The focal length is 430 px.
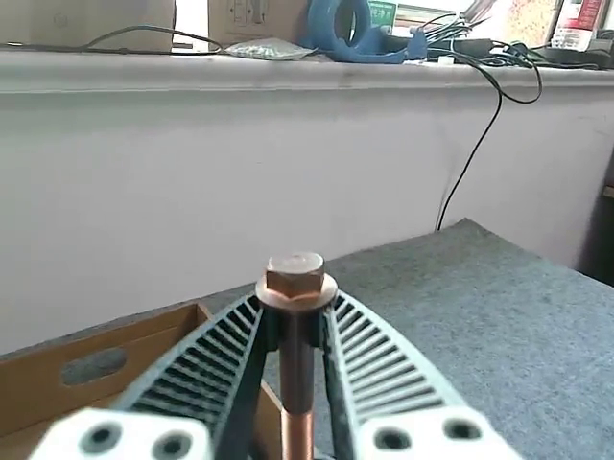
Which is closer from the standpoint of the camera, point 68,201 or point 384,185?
point 68,201

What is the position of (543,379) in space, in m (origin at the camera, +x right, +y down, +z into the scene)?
(0.223, 0.141, 0.409)

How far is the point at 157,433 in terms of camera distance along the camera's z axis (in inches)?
2.81

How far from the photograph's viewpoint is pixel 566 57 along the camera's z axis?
80.7 cm

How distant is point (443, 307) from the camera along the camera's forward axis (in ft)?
1.708

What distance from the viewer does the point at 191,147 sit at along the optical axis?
43.3cm

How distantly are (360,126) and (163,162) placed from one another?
25.2 centimetres

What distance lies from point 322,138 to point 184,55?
0.196 meters

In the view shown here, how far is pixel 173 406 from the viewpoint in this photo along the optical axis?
0.270 feet

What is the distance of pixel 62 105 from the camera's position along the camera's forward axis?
354mm

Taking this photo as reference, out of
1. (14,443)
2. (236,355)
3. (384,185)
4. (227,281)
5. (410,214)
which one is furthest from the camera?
(410,214)

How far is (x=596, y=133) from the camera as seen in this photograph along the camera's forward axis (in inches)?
36.42

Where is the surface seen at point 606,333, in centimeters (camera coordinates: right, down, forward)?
(33.3, 11.6, 48.1)

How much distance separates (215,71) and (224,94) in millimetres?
43

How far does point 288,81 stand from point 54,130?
0.719 ft

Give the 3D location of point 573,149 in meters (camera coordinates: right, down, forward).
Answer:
(0.547, -0.164, 0.893)

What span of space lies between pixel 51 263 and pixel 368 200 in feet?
1.288

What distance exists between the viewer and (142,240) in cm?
44.1

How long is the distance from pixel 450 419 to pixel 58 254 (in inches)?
16.22

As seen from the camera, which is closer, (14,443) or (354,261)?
(14,443)

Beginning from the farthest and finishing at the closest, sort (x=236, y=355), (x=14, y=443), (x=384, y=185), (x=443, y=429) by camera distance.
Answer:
(x=384, y=185) > (x=14, y=443) > (x=236, y=355) > (x=443, y=429)

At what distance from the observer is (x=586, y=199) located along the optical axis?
3.343 feet

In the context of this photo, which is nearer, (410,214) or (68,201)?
(68,201)
